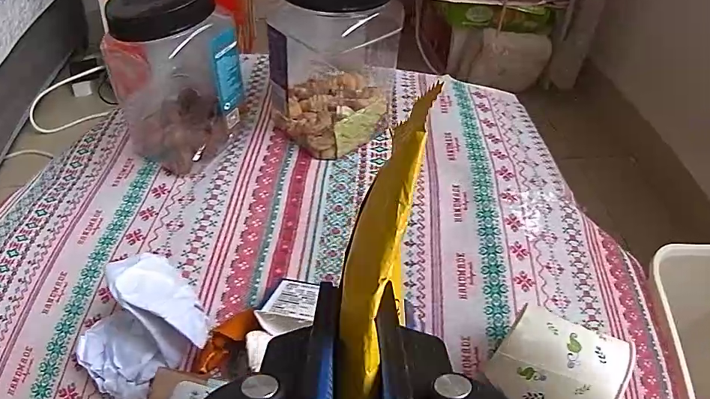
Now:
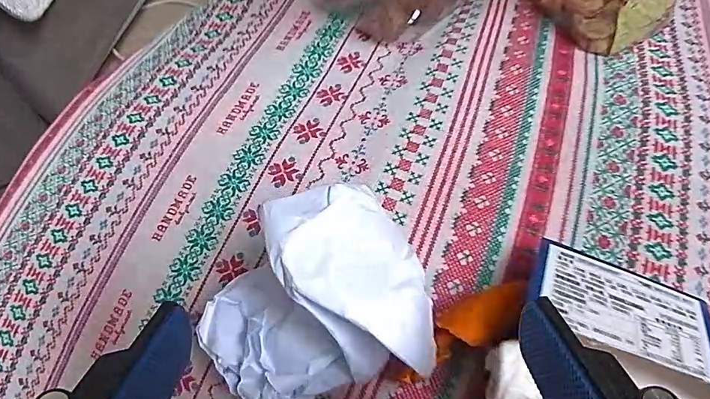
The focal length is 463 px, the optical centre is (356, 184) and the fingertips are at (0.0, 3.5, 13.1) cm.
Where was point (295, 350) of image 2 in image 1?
[133, 352]
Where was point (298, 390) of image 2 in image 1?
[137, 377]
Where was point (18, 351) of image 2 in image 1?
out of view
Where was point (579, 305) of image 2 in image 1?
[294, 305]
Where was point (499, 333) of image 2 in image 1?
[248, 329]
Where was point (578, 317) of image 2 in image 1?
[292, 310]
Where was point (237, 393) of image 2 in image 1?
[104, 390]
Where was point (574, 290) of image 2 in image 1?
[292, 299]
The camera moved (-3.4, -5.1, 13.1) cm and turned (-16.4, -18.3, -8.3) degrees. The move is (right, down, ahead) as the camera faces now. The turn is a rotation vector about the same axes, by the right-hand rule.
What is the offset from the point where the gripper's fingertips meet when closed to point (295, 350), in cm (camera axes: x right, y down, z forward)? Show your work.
Same point in image 1: (133, 352)
Lens distortion: too large to triangulate
Depth ≈ 16.2 cm
Right of the camera ≈ -2.3 cm
Down from the camera ≈ 6.1 cm
From the fingertips = (right, down, depth) − fingertips = (-2.3, 6.1, 16.2) − (0.0, 3.5, 13.1) = (-2.3, 2.6, 3.1) cm
Would the fingertips close on that exact spot? no
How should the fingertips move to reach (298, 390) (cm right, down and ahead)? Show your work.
Same point in image 1: (137, 377)
Lens distortion: too large to triangulate
Depth ≈ 16.0 cm
Right of the camera ≈ -2.2 cm
Down from the camera ≈ 7.7 cm
From the fingertips = (right, down, depth) − fingertips = (-2.2, 7.7, 16.0) − (0.0, 3.5, 13.1) = (-2.2, 4.2, 2.9) cm
Would the fingertips close on that exact spot? no
